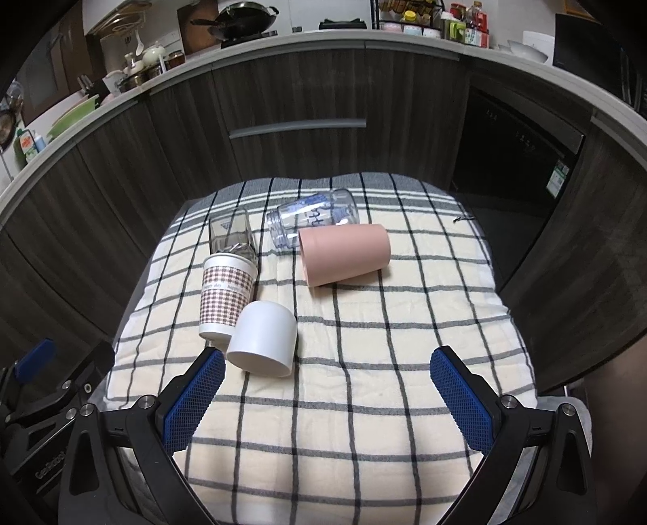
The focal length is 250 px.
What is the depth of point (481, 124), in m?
0.628
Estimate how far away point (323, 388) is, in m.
0.250
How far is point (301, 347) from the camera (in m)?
0.281
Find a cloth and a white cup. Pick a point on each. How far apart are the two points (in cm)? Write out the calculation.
Cloth: at (356, 438), depth ≈ 21.3 cm
White cup: at (263, 339), depth ≈ 22.2 cm
Gap in the image plane ≈ 13.8 cm
Depth gap = 22.2 − 21.3 = 0.9 cm
Distance = √(gap in the image plane² + depth gap²) = √(13.8² + 0.9²) = 13.8 cm
